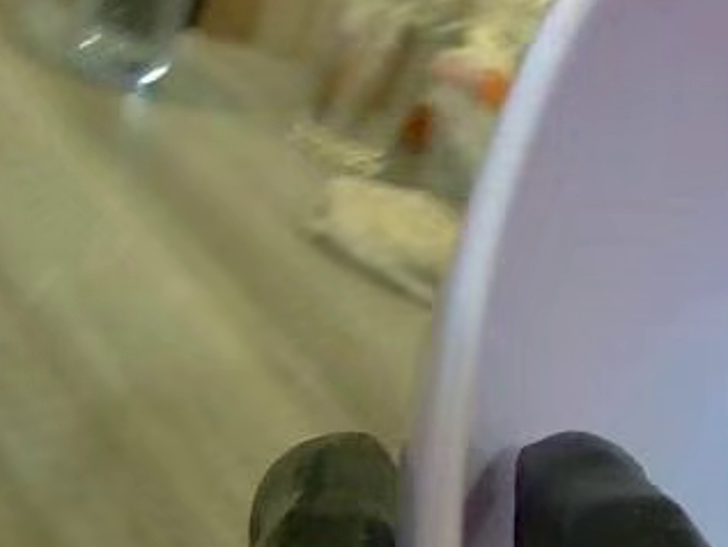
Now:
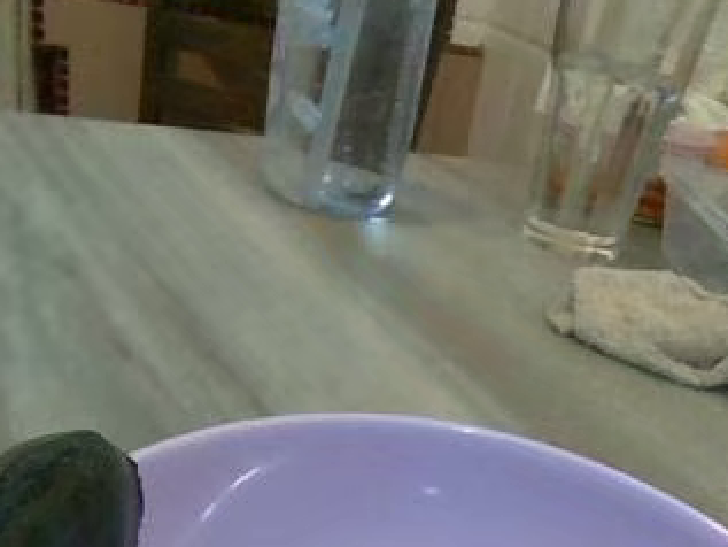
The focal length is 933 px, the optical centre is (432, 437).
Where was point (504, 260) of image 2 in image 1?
[267, 158]
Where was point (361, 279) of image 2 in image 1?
[118, 152]
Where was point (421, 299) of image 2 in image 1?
[178, 183]
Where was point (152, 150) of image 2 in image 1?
out of view
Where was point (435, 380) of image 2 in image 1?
[181, 263]
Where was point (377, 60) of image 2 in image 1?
out of view
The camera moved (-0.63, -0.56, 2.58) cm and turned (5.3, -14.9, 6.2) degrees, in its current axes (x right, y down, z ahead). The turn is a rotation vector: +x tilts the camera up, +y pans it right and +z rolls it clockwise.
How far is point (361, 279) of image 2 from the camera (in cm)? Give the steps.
Same point in image 1: (118, 152)
Lens distortion: small
Corrected for the turn = (118, 152) rotated by (-5.3, 14.9, -6.2) degrees = (353, 277)
Parallax in x = 353 - 361 = -8 px, too small to triangulate
Depth ≈ 43.2 cm
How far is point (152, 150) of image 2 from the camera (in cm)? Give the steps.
Same point in image 1: out of view, so can't triangulate
Depth ≈ 55.6 cm
